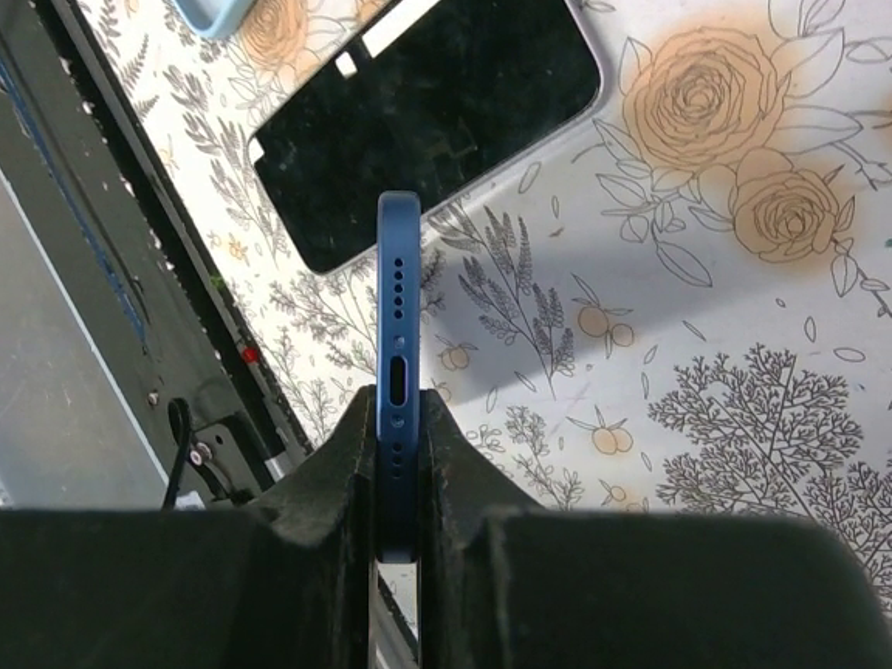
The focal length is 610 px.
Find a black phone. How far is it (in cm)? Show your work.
Pixel: (428, 102)
Edges: (385, 48), (468, 183)
Span in pixels = √((468 − 385)² + (183 − 48)²) = 158 px
True span ≈ 5.7 cm
Distance = focal length × true span ÷ span in pixels = 610 × 5.7 ÷ 158 = 22.0 cm
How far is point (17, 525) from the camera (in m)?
0.03
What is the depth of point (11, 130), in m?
0.39
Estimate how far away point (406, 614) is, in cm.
33.1
